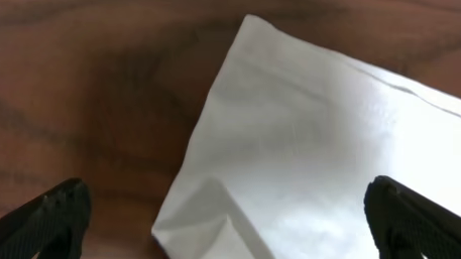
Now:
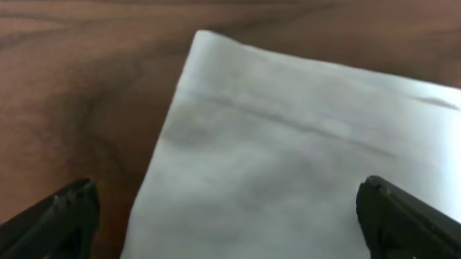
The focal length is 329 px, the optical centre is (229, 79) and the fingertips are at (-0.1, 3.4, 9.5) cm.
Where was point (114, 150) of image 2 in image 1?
[174, 97]
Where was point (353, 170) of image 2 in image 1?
[349, 134]
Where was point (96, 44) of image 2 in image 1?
[162, 13]
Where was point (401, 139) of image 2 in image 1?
[384, 116]
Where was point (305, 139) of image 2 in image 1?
[316, 106]
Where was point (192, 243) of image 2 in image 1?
[231, 171]
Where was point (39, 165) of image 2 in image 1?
[115, 102]
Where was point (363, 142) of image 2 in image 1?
[357, 114]
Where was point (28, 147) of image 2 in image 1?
[106, 87]
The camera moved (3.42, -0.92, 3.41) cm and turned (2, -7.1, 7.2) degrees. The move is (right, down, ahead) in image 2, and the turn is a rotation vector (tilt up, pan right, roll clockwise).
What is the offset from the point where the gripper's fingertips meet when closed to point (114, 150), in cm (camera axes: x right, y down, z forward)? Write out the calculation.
Match in image 1: (174, 97)
Lens distortion: small
Corrected for the turn = (174, 97) rotated by (-2, 7.1, -7.2) degrees = (218, 112)
Shift in x = 218 − 114 = 104 px
Pixels from centre = 218 − 229 = -11 px
Depth = (focal length × move right − pixels from centre × move ahead) / shift = (329 × 3.42 − (-11) × 3.41) / 104 = (1125.18 − (-37.51)) / 104 = 1162.69 / 104 = 11.2 cm
Right of the camera = (x − centre x) × depth / focal length = (114 − 229) × 11.2 / 329 = -3.9 cm
Down from the camera = (y − centre y) × depth / focal length = (150 − 79) × 11.2 / 329 = 2.4 cm
Offset = (right, down, depth) − fingertips = (-3.9, 2.4, 11.2) − (-0.1, 3.4, 9.5) = (-3.8, -1.0, 1.7) cm
Is that point where the fingertips would close? no
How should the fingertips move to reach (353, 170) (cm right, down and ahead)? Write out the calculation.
Match in image 1: (349, 134)
Lens distortion: small
Corrected for the turn = (349, 134) rotated by (-2, 7.1, -7.2) degrees = (406, 130)
Shift in x = 406 − 353 = 53 px
Pixels from centre = 406 − 229 = 177 px
Depth = (focal length × move right − pixels from centre × move ahead) / shift = (329 × 3.42 − 177 × 3.41) / 53 = (1125.18 − 603.57) / 53 = 521.61 / 53 = 9.8 cm
Right of the camera = (x − centre x) × depth / focal length = (353 − 229) × 9.8 / 329 = 3.7 cm
Down from the camera = (y − centre y) × depth / focal length = (170 − 79) × 9.8 / 329 = 2.7 cm
Offset = (right, down, depth) − fingertips = (3.7, 2.7, 9.8) − (-0.1, 3.4, 9.5) = (3.8, -0.7, 0.3) cm
Is that point where the fingertips would close? maybe
